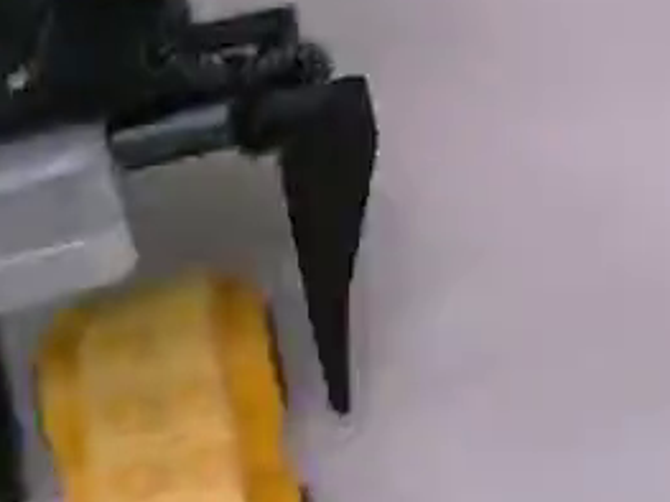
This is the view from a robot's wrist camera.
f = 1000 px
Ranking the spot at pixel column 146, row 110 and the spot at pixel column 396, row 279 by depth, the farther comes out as the spot at pixel column 396, row 279.
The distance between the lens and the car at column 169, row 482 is 9 inches.
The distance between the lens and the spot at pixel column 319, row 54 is 9 inches.
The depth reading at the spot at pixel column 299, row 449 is 11 inches.
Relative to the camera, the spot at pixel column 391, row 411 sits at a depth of 11 inches.
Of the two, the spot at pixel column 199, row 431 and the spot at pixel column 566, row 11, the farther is the spot at pixel column 566, row 11.
